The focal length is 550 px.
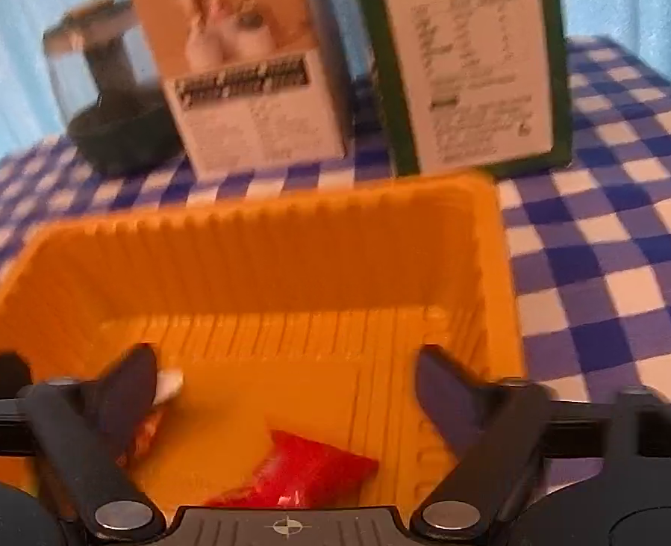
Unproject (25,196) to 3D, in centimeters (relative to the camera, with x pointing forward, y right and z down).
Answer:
(53.6, -33.6, -7.9)

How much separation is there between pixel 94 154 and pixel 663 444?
523 mm

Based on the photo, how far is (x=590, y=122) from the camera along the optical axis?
0.400 metres

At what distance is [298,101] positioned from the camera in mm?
418

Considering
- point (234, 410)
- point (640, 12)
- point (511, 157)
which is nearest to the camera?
point (234, 410)

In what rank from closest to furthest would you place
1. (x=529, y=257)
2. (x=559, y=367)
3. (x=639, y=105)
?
(x=559, y=367)
(x=529, y=257)
(x=639, y=105)

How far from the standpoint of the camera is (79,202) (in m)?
0.489

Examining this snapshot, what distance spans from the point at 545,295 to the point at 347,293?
10.7cm

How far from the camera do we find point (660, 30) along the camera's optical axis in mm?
565

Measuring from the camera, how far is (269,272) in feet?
0.977

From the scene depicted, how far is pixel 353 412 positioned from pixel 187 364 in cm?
10.1

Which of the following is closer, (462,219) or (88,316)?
(462,219)

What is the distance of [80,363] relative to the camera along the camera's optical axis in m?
0.314

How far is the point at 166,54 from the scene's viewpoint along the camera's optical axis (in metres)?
0.400

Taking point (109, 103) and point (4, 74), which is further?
point (4, 74)

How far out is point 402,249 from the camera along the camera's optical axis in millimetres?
277

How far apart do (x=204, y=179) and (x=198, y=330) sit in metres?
0.190

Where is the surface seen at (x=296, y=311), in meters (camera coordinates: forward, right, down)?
(0.309, -0.021, 0.021)

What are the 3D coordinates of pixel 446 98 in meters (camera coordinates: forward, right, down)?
(0.331, 0.071, -0.107)

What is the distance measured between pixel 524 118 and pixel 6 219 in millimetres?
490

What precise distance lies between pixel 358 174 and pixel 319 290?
151 millimetres

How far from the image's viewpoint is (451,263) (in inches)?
10.57

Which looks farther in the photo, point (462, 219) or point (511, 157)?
point (511, 157)
